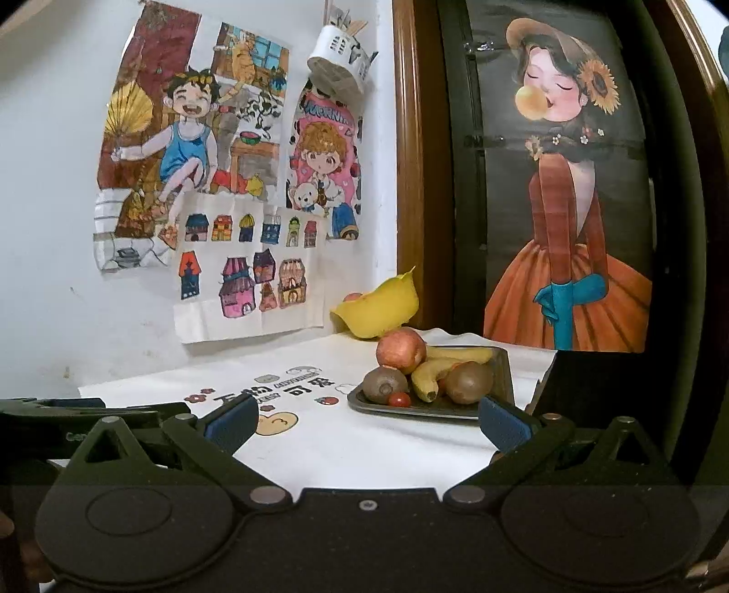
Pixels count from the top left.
Operator: Which lies at a shorter distance from the camera: the surface at (x=322, y=31) or the surface at (x=438, y=71)?
A: the surface at (x=438, y=71)
B: the surface at (x=322, y=31)
Robot: B: the surface at (x=322, y=31)
Operator: Let me check the distance from the surface at (x=326, y=118) to the surface at (x=438, y=71).
A: 111.6 cm
B: 51.7 cm
Robot: B: 51.7 cm
Operator: If I'm looking through this camera, how far away is the surface at (x=331, y=257)?
A: 57.2 cm
B: 80.9 cm
C: 40.4 cm
D: 28.5 cm
Robot: B: 80.9 cm
Operator: How much farther than the surface at (x=326, y=118) is the surface at (x=459, y=119) from the camera?
A: 36.8 cm
B: 24.3 cm
Robot: B: 24.3 cm
Operator: depth check: the surface at (x=477, y=480) vs the surface at (x=477, y=275), which is farther
A: the surface at (x=477, y=480)
B: the surface at (x=477, y=275)
Robot: B: the surface at (x=477, y=275)
Operator: Please estimate how far the surface at (x=459, y=119) lies from the surface at (x=477, y=480).
A: 65.1 cm
B: 118.3 cm
Robot: B: 118.3 cm
Operator: How distant is the surface at (x=322, y=31) from the surface at (x=331, y=257)?
A: 59.3 cm
B: 32.0 cm
Robot: A: 59.3 cm
